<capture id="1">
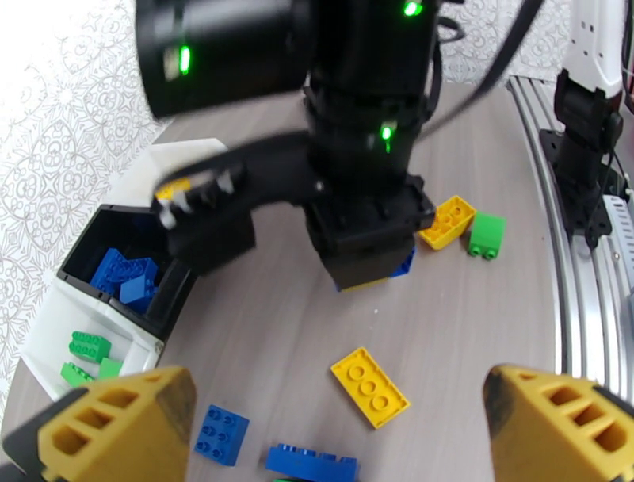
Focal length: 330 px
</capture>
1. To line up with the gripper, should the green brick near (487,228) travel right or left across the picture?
left
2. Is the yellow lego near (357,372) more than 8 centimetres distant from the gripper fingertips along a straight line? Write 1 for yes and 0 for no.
1
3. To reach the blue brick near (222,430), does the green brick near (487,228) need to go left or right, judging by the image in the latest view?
left
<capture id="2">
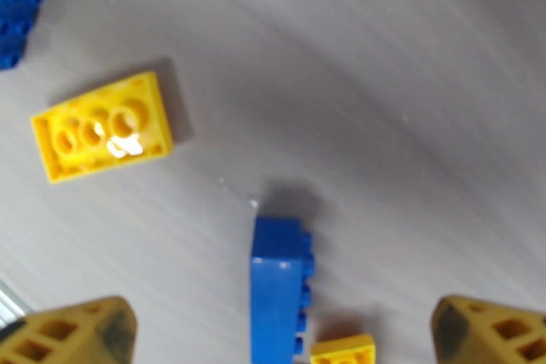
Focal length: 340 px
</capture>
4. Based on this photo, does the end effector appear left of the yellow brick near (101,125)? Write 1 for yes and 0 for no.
0
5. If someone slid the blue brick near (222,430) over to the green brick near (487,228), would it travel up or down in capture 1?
up
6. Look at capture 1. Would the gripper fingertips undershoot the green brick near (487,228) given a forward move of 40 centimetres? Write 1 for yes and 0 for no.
0
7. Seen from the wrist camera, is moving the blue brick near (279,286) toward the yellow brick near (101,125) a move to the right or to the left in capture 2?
left
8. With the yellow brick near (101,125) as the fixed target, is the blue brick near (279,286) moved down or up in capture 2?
up
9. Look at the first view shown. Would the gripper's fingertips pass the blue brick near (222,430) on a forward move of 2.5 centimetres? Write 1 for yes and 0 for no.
0
